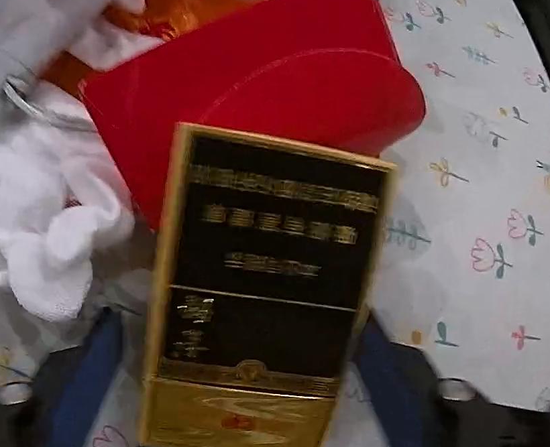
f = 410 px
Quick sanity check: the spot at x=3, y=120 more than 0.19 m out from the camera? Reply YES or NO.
NO
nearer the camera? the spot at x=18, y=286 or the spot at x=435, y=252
spot at x=18, y=286
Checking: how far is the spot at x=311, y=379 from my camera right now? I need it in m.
0.109
